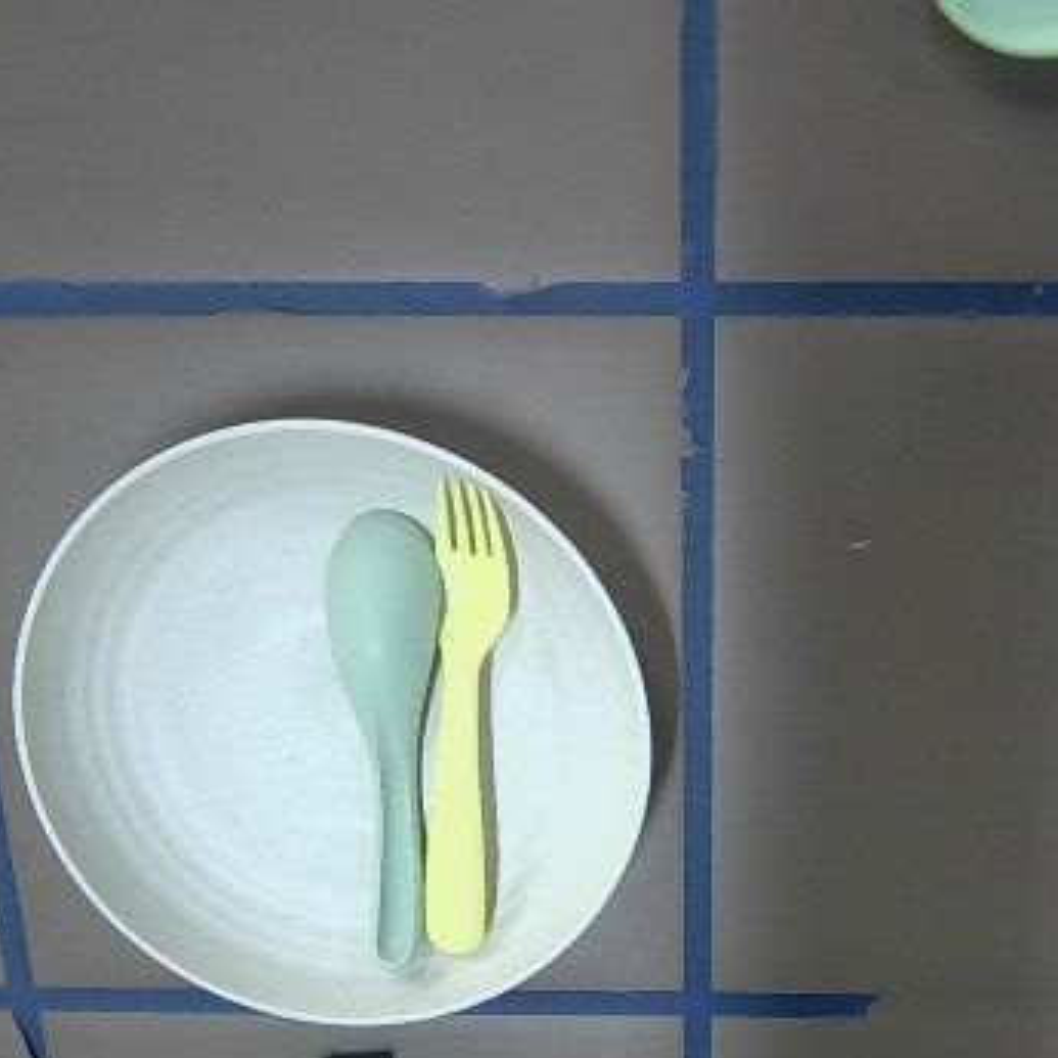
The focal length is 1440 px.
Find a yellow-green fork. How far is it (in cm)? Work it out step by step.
Location: (458, 740)
Opposite edges: (462, 955), (476, 486)
Apparent size = √((476 − 462)² + (955 − 486)²) = 469 px
True size ≈ 15.5 cm
Distance = focal length × true size ÷ apparent size = 1440 × 15.5 ÷ 469 = 47.6 cm
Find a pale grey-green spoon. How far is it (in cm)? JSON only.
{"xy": [384, 706], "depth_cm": 44.8}
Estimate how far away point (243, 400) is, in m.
0.438
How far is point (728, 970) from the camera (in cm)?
49.9
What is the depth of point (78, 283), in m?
0.427
